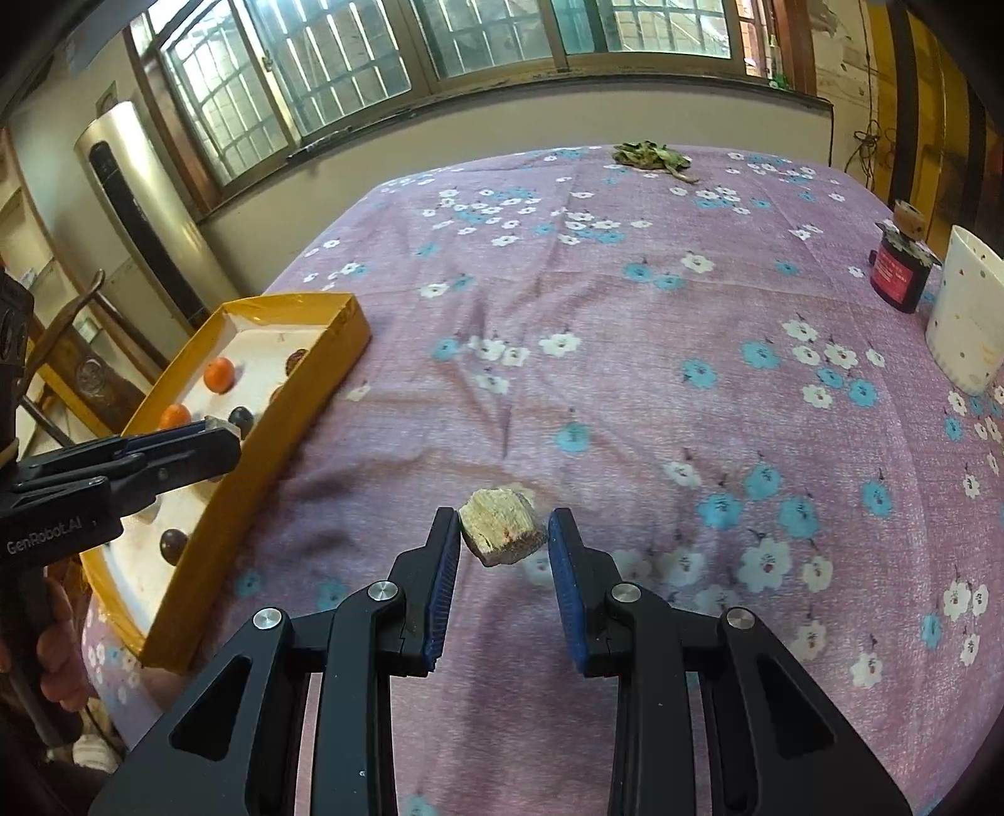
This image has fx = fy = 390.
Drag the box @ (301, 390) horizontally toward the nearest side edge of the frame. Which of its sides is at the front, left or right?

Left

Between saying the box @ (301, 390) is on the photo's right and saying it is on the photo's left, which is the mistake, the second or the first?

The first

